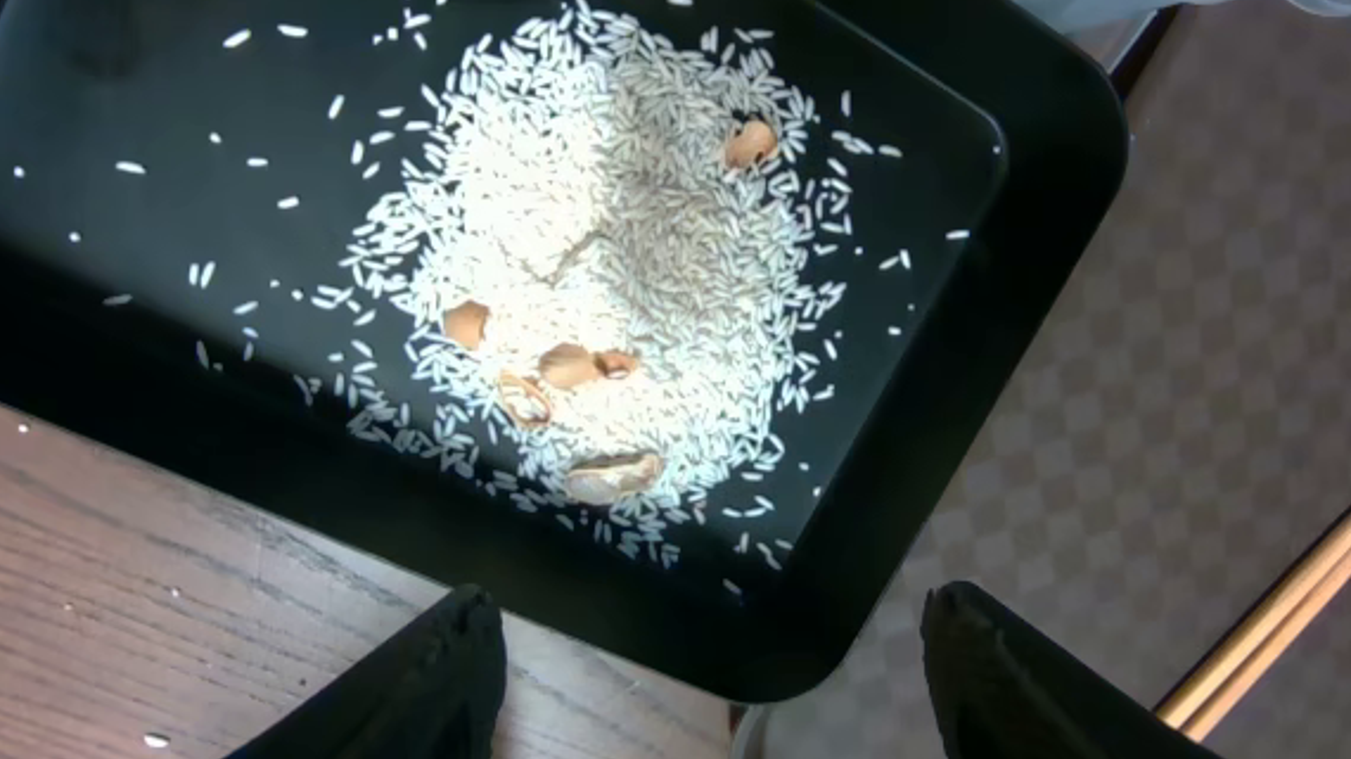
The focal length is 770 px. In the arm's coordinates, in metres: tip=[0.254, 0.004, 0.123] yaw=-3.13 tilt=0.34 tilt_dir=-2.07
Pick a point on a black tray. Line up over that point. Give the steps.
Black tray: at (110, 81)
Spot straight below the gripper: (629, 398)
Offset right in the image ≈ -0.128 m
Offset up in the image ≈ 0.082 m
Image right, in the arm's axes = (cos(yaw), sin(yaw)) = (cos(-3.13), sin(-3.13)) = (-1.000, -0.012)
Image up, in the arm's axes = (-sin(yaw), cos(yaw)) = (0.012, -1.000)
Move = offset right × image right + offset up × image up = -0.128 × (-1.000, -0.012) + 0.082 × (0.012, -1.000) = (0.129, -0.080) m
Goal = tip + move = (0.254, 0.004) + (0.129, -0.080) = (0.383, -0.076) m
Length of the move = √(0.129² + (-0.080)²) = 0.152 m
Lined up before the move (within 0.02 m)? 0.152 ≥ 0.02, so no
